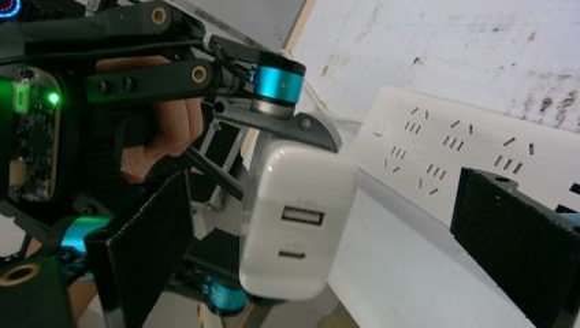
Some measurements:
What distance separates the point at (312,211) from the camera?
6.9 cm.
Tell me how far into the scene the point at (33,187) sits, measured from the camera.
9.1 cm.
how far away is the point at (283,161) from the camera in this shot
6.6 cm.
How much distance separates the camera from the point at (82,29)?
8.3 cm.
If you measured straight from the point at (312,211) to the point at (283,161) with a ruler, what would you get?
1.4 cm.
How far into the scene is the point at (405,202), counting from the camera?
27.9 cm.
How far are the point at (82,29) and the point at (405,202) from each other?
26.9 cm.
